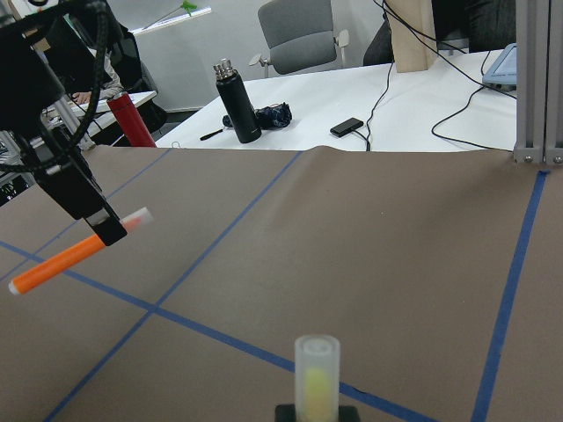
[request] distance from point <558, 407> to point <412, 142>, in cm? Number only.
[reply] 65
[request] What is the distance between the camera and point <412, 142>, in cm? Number only.
[reply] 88
[request] What is the distance between the camera and point <449, 272>, in cm? Number only.
[reply] 43
[request] What's the straight distance from point <449, 272> over to point <366, 163>, in cm? Number only.
[reply] 28
[request] please estimate depth for point <558, 407>
[cm] Number only.
[reply] 30
[request] Which is further off, point <483, 193> or point <366, 163>?
[reply] point <366, 163>
[request] Work out whether point <130, 278> or point <337, 58> is the more distant one.
[reply] point <337, 58>
